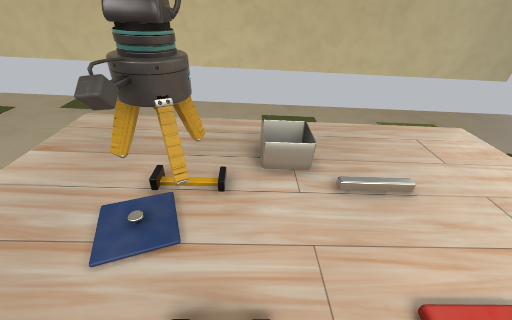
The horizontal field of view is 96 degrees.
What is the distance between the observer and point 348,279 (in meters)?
0.364

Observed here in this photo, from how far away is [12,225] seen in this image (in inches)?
16.30

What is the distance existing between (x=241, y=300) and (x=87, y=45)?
20.140ft

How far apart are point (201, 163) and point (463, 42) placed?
6.652 metres

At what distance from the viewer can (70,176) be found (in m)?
0.533

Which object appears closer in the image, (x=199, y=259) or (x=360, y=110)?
(x=199, y=259)

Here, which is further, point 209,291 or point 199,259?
point 199,259

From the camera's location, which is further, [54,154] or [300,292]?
[54,154]

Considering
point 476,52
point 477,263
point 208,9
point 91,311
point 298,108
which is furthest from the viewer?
point 476,52

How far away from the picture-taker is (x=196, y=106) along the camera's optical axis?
3102 mm

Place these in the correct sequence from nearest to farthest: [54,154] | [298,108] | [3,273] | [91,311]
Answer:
[91,311] → [3,273] → [54,154] → [298,108]

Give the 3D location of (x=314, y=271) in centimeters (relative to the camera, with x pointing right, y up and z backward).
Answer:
(9.3, -17.8, -37.2)

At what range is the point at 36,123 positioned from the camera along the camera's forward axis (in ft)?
8.100

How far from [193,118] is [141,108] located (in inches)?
117.38

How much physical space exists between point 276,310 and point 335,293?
9.3 centimetres

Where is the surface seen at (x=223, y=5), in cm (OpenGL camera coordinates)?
(-61.7, 293.5, -441.9)

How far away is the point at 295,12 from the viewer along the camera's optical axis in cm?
450.5

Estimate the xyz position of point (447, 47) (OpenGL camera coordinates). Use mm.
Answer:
(4041, 2374, -4908)

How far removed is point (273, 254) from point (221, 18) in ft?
16.785

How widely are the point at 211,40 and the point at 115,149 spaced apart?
5085mm

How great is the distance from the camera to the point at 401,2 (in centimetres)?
444.9

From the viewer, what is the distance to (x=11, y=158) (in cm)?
193.5

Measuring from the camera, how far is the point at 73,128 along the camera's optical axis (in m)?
0.723
